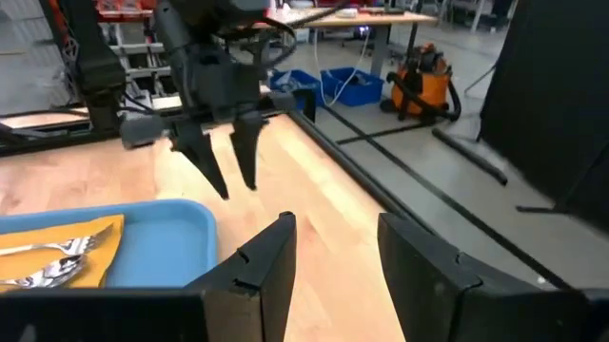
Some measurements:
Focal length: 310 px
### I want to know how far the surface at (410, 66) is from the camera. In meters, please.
2.486 m

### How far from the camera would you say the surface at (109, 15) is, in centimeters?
178.6 cm

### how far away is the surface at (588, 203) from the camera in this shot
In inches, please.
63.3 in

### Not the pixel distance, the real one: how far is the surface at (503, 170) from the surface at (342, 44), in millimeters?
3090 mm

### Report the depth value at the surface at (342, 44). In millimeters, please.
4414 mm

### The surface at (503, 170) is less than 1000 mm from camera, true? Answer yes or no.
no

